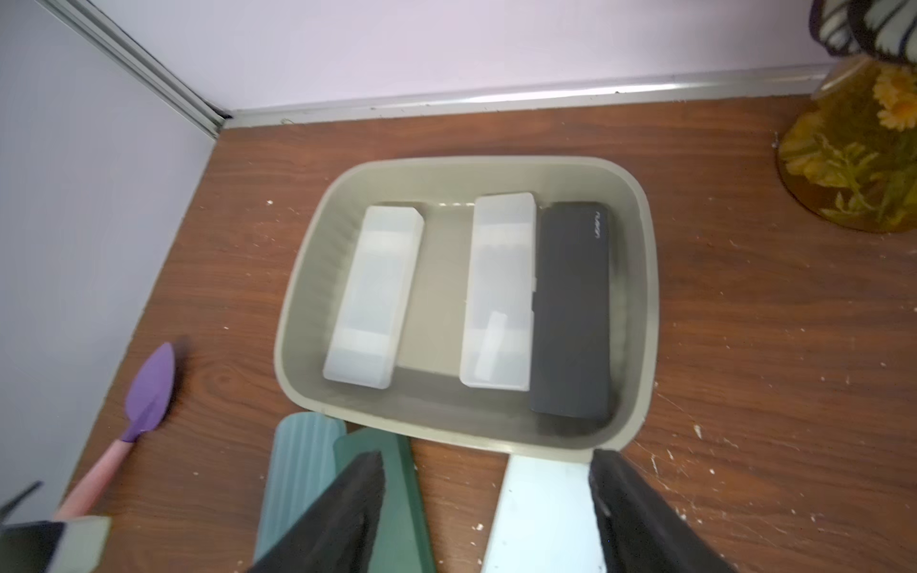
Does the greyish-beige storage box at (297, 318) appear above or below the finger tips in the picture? Above.
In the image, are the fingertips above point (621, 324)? No.
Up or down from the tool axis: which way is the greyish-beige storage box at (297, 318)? Down.
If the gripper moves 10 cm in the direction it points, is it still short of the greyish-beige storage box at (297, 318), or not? Yes.
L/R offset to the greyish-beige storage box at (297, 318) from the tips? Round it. Left by 19 cm.
